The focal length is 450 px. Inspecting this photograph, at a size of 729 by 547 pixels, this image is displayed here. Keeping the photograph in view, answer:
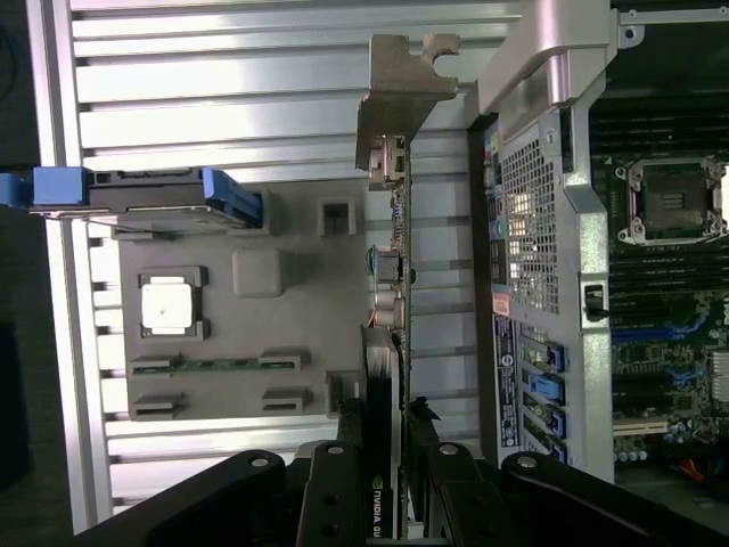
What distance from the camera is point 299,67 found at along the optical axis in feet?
1.31

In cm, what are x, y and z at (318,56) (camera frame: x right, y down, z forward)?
(-4.0, -19.9, 39.9)

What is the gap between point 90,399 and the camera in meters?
0.41

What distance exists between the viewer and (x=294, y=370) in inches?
14.94

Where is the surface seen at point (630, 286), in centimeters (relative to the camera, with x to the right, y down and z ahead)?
(23.6, 0.7, 39.3)

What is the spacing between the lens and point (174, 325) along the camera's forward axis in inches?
15.08

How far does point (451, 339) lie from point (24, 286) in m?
1.34

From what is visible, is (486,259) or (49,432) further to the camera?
(49,432)

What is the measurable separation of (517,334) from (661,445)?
168mm

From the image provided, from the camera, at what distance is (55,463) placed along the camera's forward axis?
4.158 feet

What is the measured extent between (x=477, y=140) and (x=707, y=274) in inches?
9.38

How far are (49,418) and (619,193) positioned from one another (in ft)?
4.91

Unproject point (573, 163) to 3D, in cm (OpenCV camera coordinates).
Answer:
(12.0, -6.6, 25.6)

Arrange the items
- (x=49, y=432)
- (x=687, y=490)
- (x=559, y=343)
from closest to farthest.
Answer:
(x=559, y=343)
(x=687, y=490)
(x=49, y=432)

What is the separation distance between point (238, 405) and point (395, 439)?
11.73 inches

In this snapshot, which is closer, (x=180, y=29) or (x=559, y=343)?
(x=559, y=343)

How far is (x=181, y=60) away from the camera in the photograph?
397mm

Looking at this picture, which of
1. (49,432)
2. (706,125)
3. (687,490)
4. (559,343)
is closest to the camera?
(559,343)

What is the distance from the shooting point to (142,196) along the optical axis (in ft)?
0.81

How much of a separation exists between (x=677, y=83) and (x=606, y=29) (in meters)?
0.18

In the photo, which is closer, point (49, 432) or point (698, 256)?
point (698, 256)

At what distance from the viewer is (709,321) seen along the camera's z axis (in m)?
0.40

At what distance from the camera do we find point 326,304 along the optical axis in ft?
1.33
